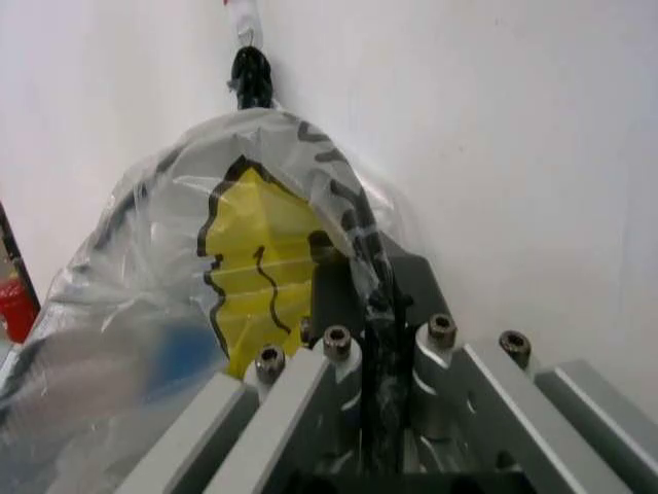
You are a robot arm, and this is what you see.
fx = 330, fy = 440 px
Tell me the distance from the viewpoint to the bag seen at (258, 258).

Approximately 12.8 centimetres

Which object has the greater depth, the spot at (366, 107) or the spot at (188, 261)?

The spot at (366, 107)

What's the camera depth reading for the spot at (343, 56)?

Approximately 37.0 centimetres

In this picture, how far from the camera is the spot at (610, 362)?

Approximately 34.3 centimetres

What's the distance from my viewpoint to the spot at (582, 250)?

Approximately 32.9 centimetres

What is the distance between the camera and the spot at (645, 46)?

Approximately 27.2 centimetres

